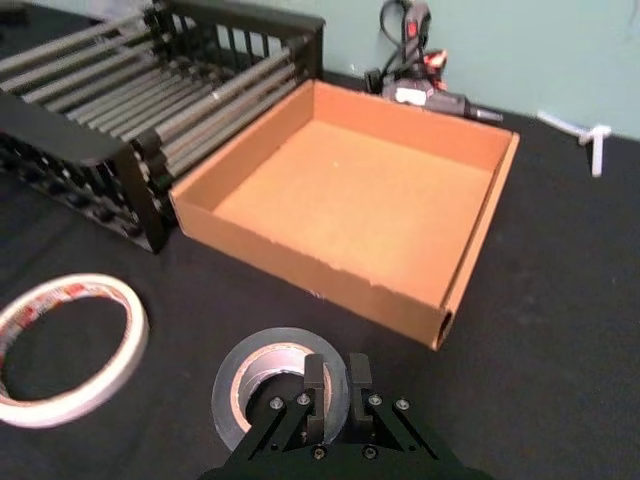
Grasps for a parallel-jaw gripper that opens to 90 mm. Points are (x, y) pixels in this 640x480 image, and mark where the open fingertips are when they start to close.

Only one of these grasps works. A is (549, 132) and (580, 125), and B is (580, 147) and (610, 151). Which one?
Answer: B

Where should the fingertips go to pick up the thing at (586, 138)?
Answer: [[565, 147], [619, 144]]

